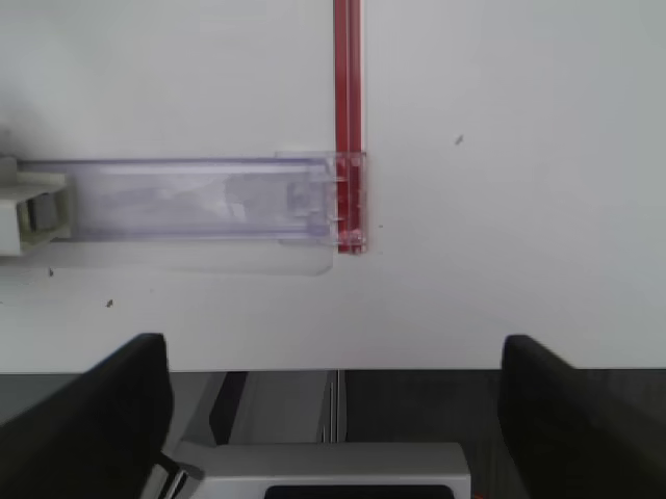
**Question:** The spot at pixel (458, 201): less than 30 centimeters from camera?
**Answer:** Yes.

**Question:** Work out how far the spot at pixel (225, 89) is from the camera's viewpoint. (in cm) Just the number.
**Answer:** 20.0

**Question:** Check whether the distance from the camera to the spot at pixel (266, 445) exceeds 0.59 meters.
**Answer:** No.

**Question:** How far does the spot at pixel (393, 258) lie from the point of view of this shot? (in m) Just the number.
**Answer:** 0.217

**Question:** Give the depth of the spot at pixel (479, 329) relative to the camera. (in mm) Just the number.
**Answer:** 225

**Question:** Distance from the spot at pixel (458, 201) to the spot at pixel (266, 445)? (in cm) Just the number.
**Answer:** 14.2

